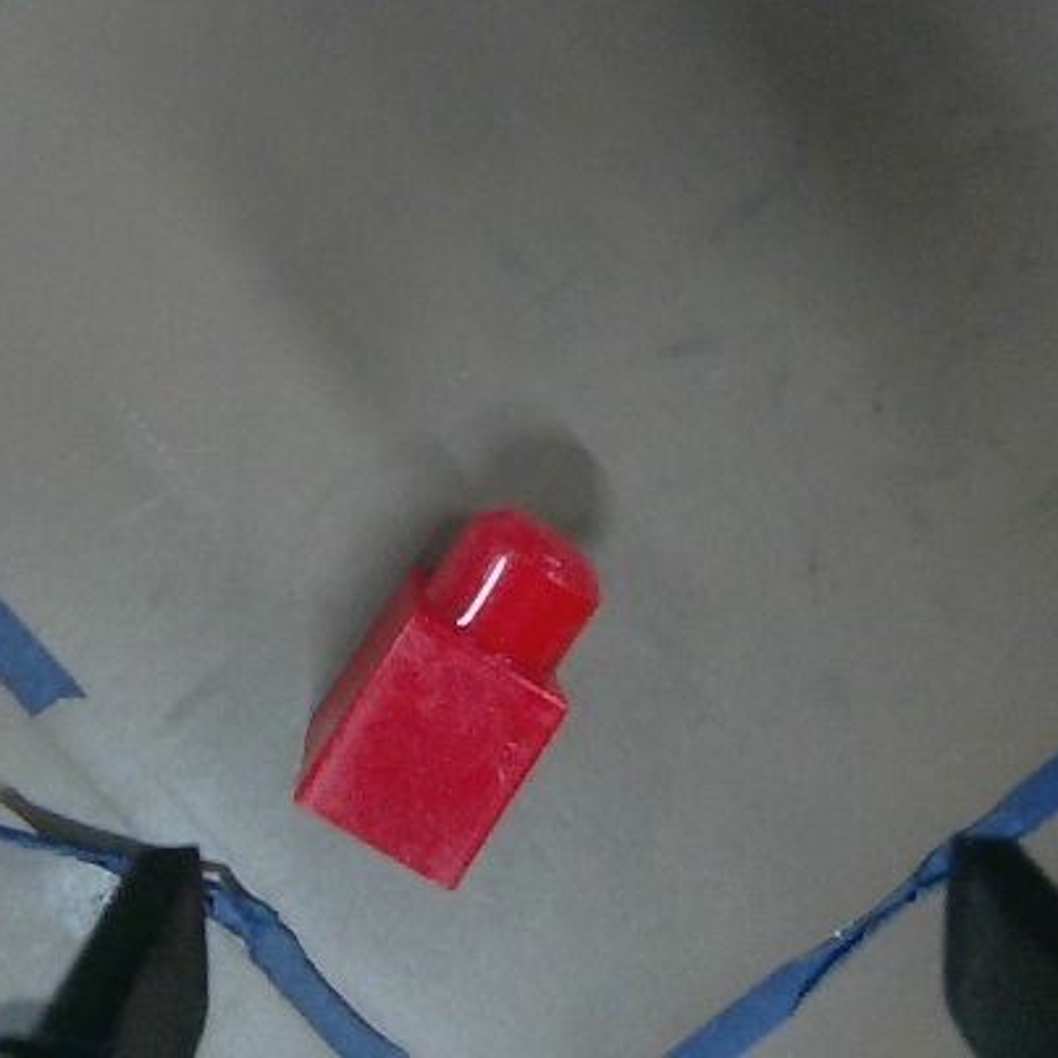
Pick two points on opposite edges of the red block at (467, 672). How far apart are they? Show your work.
Real size ≈ 5.9 cm
Opposite edges: (359, 841), (557, 534)
Size in pixels = √((557 - 359)² + (841 - 534)²) = 365 px
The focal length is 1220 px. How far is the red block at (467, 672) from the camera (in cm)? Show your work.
Distance = focal length × real size / size in pixels = 1220 × 5.9 / 365 = 19.7 cm
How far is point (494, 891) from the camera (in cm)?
23.5
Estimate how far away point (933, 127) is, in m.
0.22
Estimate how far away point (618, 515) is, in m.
0.23
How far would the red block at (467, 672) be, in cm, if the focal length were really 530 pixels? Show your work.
Distance = focal length × real size / size in pixels = 530 × 5.9 / 365 = 8.6 cm
